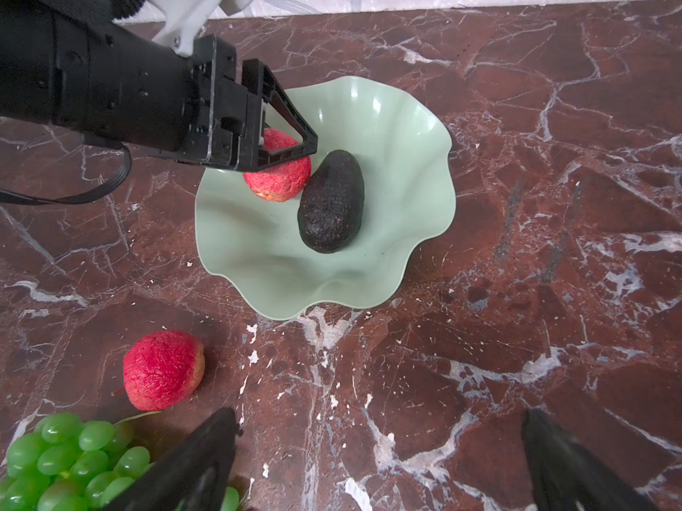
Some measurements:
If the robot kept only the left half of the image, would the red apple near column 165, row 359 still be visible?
Yes
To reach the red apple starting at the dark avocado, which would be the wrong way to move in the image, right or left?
Right
